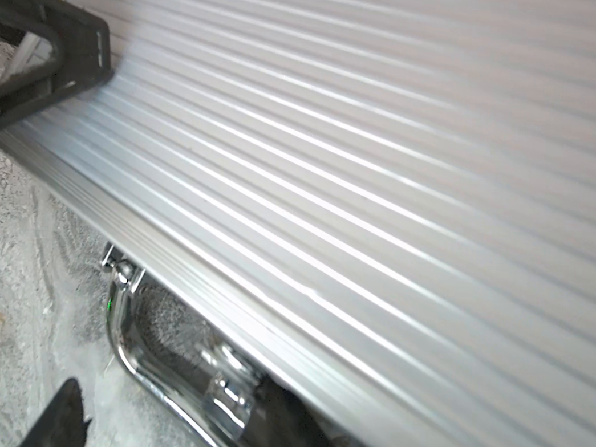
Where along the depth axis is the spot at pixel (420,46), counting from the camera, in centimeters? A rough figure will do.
9 centimeters
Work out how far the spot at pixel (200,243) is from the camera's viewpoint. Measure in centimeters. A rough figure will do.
8 centimeters
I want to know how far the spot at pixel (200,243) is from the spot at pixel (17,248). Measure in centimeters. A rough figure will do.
13 centimeters
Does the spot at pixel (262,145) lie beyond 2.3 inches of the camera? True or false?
true
